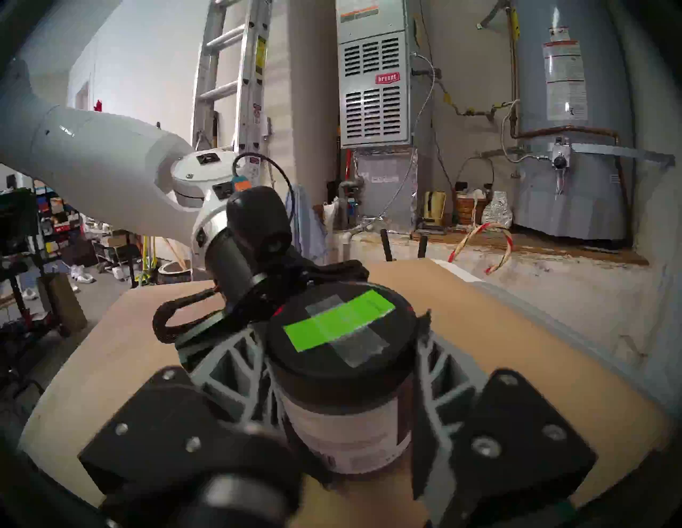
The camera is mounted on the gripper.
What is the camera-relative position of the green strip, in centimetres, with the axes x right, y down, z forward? 0.2, 2.7, 11.0
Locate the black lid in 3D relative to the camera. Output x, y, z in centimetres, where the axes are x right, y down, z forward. -0.7, 4.1, 8.8
